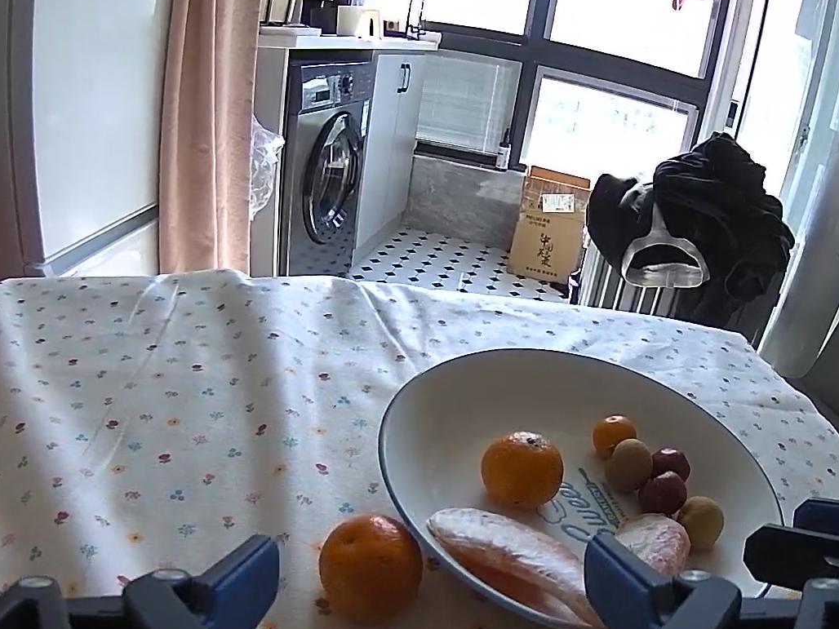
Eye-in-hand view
Query: Which is nearer the right edge of the frame, the small orange fruit seen at (370, 561) or the brown round fruit seen at (665, 491)?
Options: the small orange fruit | the brown round fruit
Result: the brown round fruit
Query: If this photo were mirrored horizontally, would the small orange fruit seen at (370, 561) appear to the right or left of the brown round fruit seen at (665, 491)?
Options: right | left
Result: right
